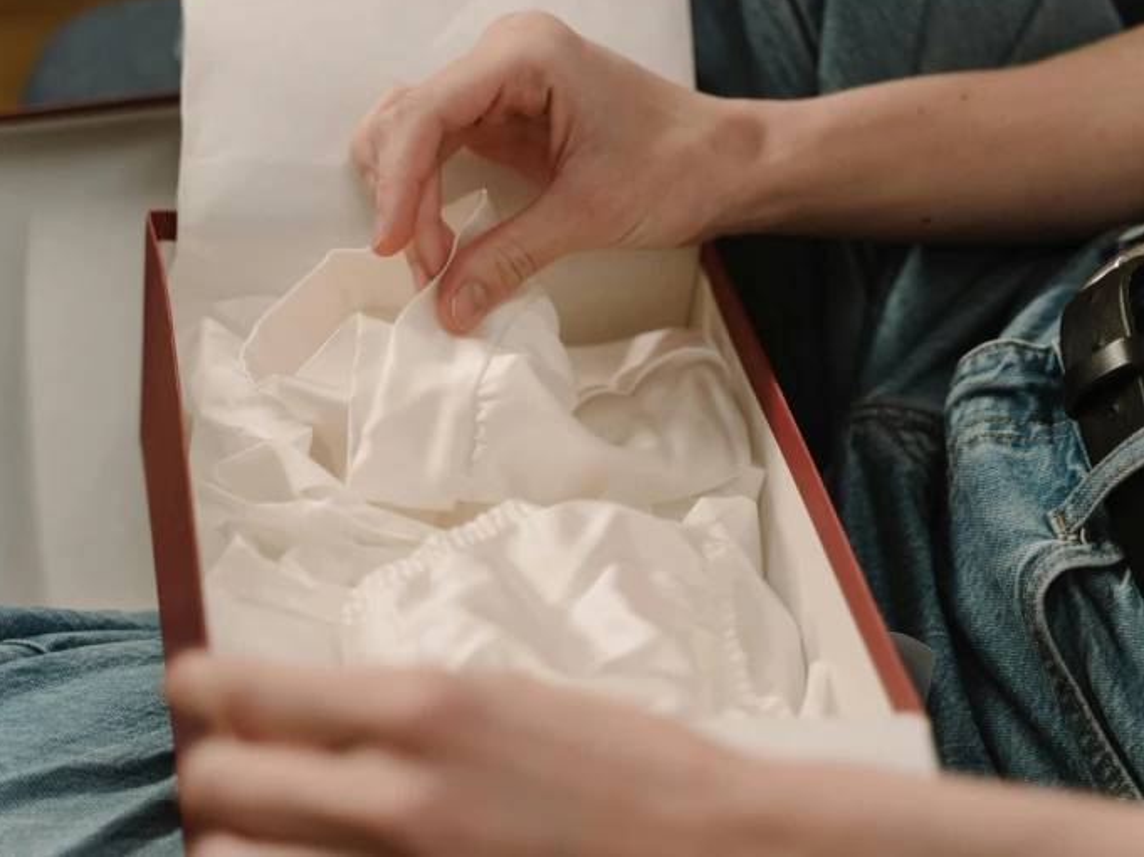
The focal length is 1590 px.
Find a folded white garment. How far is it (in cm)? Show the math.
Position in the image: (482, 494)
Opposite edges: (185, 389), (815, 666)
Apparent span = sqrt((815 - 185)^2 + (666 - 389)^2) = 688 px
Actual span ≈ 23.8 cm
Distance from the camera = focal length * actual span / apparent span = 1590 * 23.8 / 688 = 55.0 cm
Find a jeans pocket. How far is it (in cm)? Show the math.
Position in the image: (1096, 610)
Opposite edges: (1099, 782), (1119, 446)
Apparent span = sqrt((1119 - 1099)^2 + (782 - 446)^2) = 337 px
Actual span ≈ 11.7 cm
Distance from the camera = focal length * actual span / apparent span = 1590 * 11.7 / 337 = 55.2 cm
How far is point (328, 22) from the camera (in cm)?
63.9
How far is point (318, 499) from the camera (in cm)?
55.2
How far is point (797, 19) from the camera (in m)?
0.696
